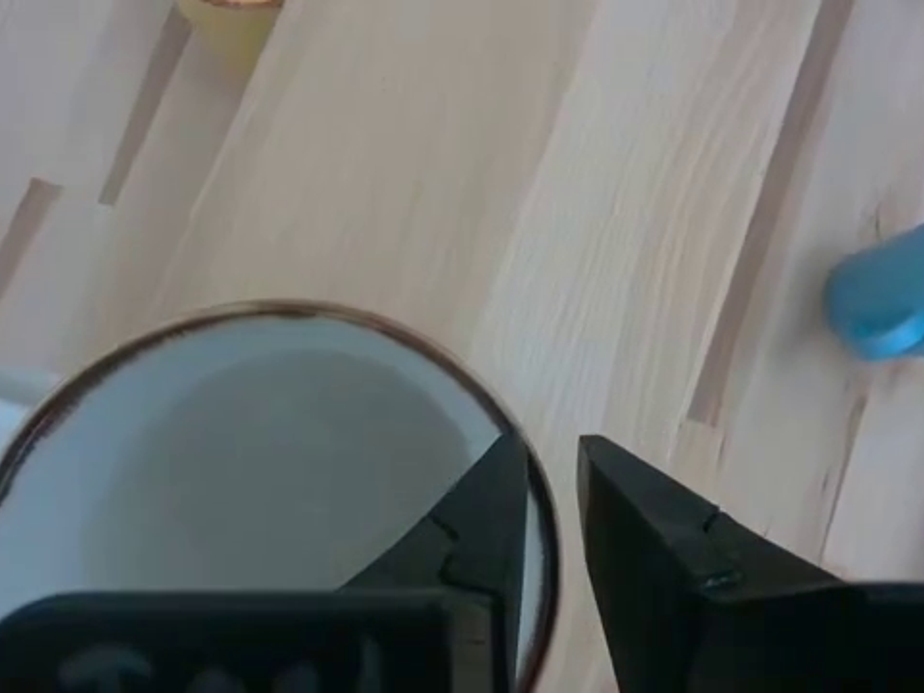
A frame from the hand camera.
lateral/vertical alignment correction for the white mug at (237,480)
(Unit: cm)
To line the gripper up with the white mug at (237,480), it should move 5.5 cm left and 0.4 cm down.
